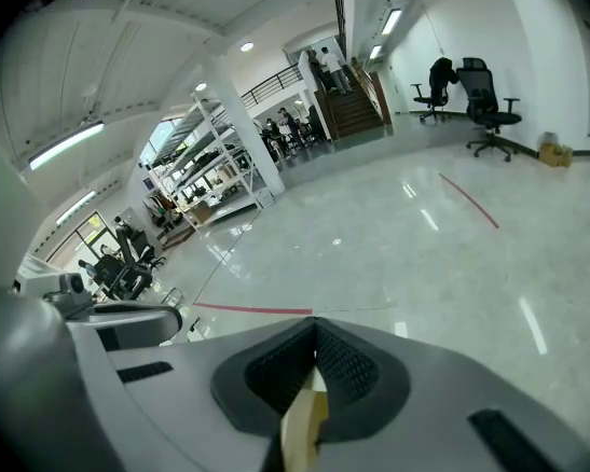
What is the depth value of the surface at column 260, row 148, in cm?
251.5
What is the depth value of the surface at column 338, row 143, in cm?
290.3
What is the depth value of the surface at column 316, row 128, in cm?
433.6
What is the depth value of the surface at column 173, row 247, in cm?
421.0
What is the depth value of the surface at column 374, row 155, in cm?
209.6
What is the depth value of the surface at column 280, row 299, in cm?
95.4
